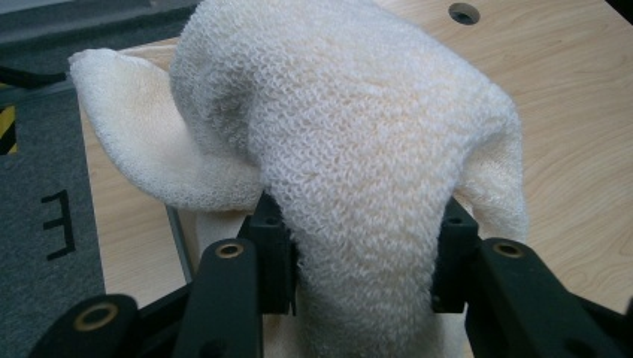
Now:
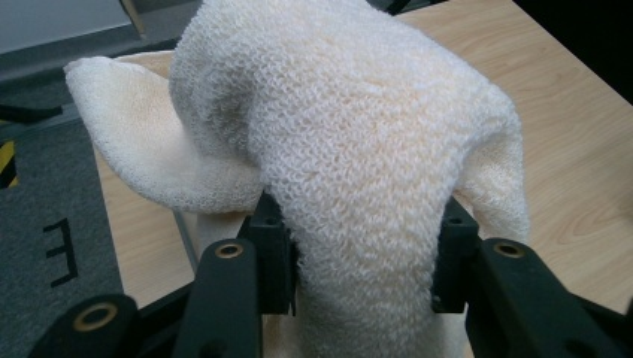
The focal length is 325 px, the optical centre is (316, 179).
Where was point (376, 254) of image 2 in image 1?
moved
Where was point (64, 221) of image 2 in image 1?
[63, 193]
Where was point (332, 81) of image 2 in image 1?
moved
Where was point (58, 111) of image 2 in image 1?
[62, 77]
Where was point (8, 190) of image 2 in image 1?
[6, 157]
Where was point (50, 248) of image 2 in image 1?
[47, 219]
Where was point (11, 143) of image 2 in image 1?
[12, 108]
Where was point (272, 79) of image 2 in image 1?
moved
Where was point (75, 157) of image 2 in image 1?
[77, 126]
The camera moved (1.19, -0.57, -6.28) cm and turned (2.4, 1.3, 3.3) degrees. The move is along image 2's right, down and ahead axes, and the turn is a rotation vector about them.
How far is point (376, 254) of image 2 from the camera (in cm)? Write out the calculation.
In image 1: it moved, so can't triangulate
Depth by eye ≈ 7.3 cm
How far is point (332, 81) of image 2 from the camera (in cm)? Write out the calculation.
In image 1: it moved, so can't triangulate
Depth by eye ≈ 7.5 cm
